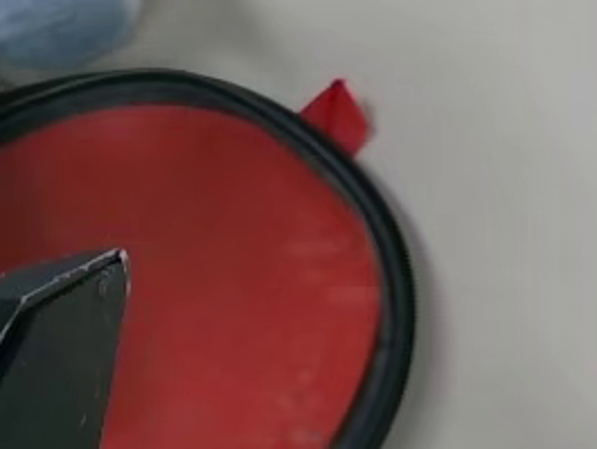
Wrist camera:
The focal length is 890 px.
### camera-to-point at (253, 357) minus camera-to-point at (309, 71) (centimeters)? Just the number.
-6.8

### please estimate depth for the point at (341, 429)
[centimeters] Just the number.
24.3

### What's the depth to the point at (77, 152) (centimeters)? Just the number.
29.5

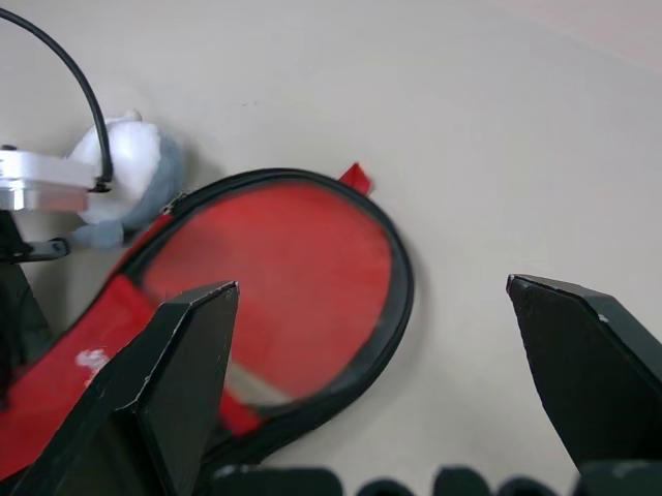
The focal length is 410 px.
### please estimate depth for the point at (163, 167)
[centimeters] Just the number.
30.0

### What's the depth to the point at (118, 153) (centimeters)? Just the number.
28.1

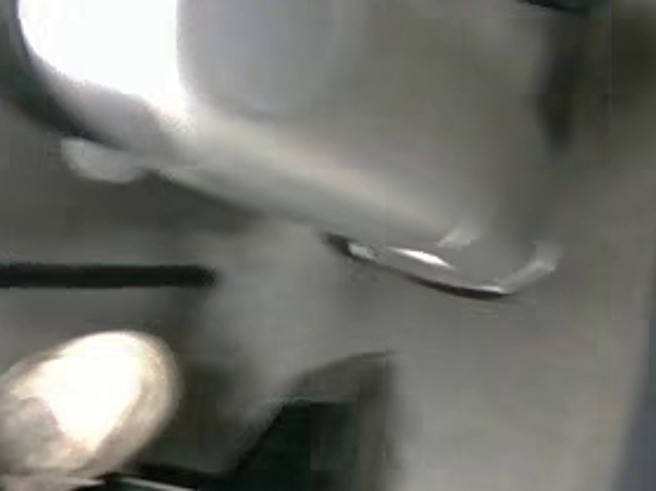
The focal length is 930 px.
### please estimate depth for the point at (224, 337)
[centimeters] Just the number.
84.2

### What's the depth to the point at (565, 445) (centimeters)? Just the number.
80.8

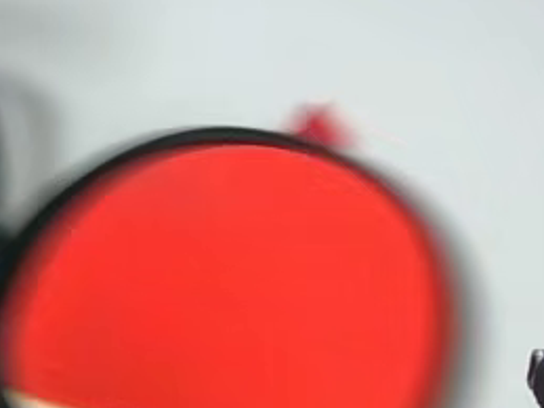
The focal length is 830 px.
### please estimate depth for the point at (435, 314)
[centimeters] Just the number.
29.8

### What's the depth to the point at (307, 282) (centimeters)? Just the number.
30.1

